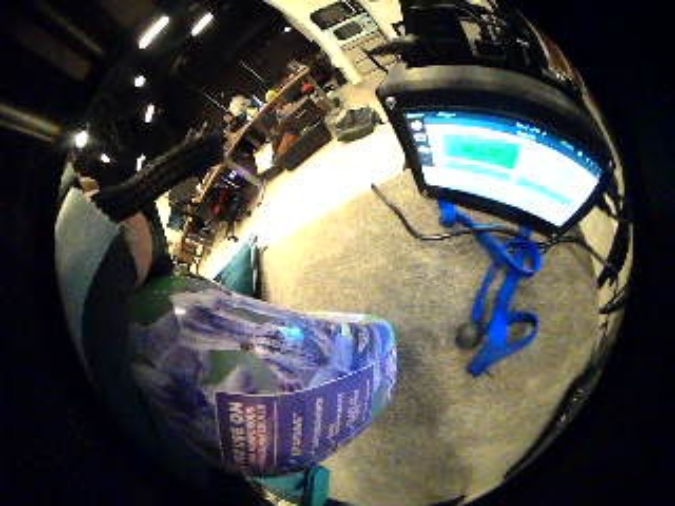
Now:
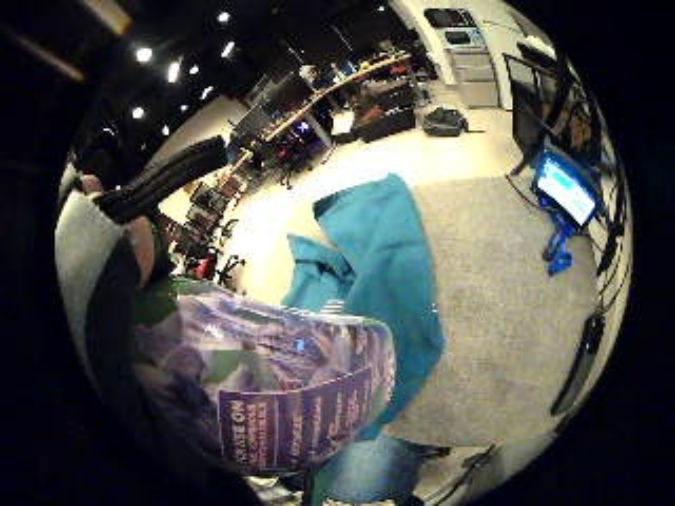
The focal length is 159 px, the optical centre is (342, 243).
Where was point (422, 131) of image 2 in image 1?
[339, 140]
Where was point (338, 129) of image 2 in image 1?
[262, 167]
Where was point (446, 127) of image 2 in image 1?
[359, 128]
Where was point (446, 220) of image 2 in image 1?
[297, 297]
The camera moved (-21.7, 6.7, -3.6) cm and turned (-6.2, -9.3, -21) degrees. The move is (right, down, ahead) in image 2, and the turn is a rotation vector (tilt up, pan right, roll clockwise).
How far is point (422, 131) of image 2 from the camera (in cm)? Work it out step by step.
Same point in image 1: (339, 140)
Lens distortion: too large to triangulate
Depth by eye ≈ 112.4 cm
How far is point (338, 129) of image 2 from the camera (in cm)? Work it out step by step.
Same point in image 1: (262, 167)
Lens distortion: too large to triangulate
Depth by eye ≈ 175.4 cm
